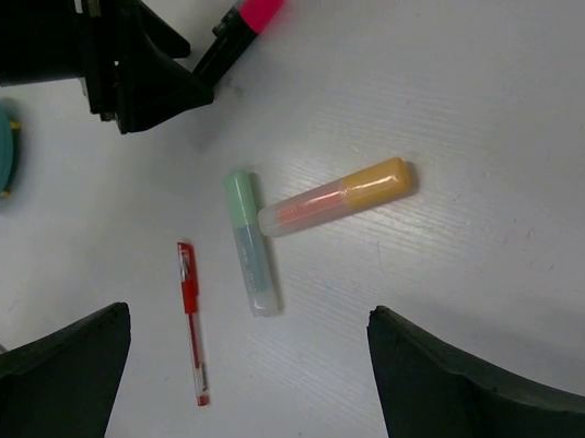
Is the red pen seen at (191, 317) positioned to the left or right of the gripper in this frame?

Left

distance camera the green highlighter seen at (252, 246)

Approx. 0.341 m

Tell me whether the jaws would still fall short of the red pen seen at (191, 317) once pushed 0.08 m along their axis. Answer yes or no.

Yes

